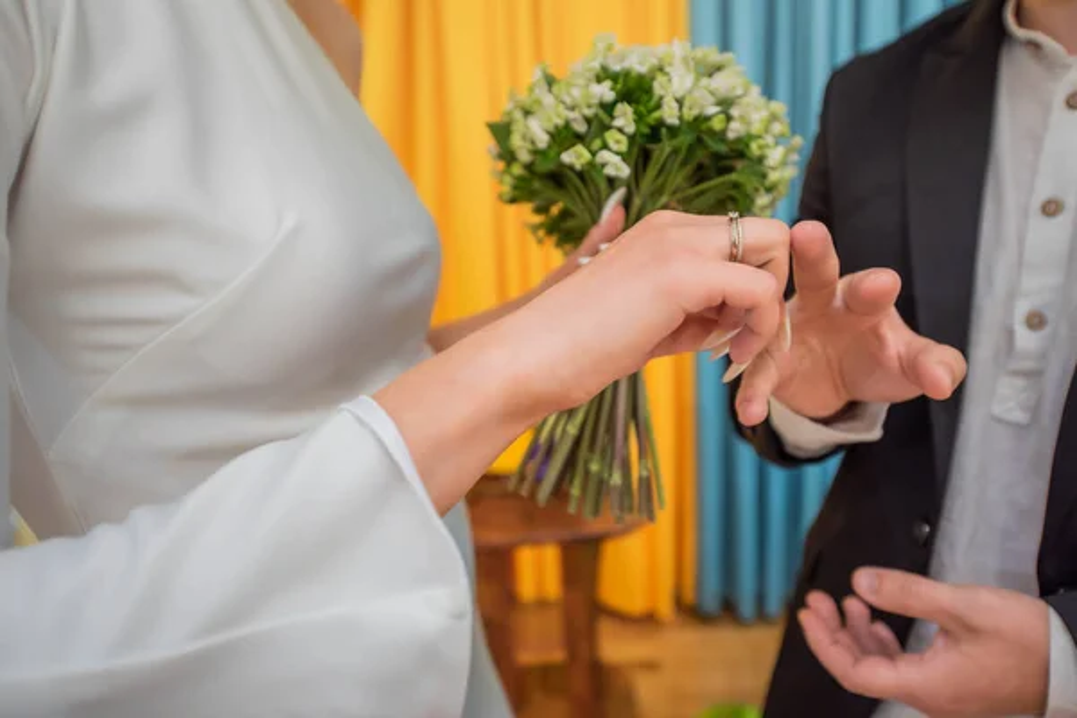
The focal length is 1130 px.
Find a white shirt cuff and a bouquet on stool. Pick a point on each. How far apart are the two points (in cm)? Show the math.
White shirt cuff: at (826, 433), depth ≈ 68.9 cm
Bouquet on stool: at (652, 169), depth ≈ 73.8 cm
Difference across the image ≈ 19.7 cm
Depth difference = 73.8 - 68.9 = 4.9 cm
Total distance = √(difference across the image² + depth difference²) = √(19.7² + 4.9²) = 20.3 cm
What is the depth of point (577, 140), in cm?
75.0
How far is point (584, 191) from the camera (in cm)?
75.6
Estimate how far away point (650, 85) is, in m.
0.744
